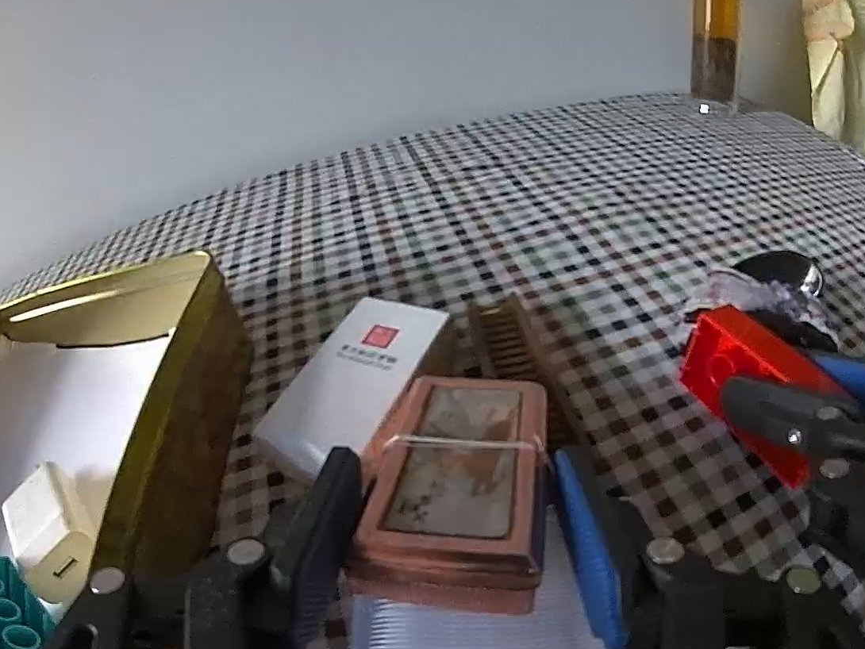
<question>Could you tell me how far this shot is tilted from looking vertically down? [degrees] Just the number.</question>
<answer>50</answer>
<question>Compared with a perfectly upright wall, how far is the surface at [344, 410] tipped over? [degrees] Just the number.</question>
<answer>87</answer>
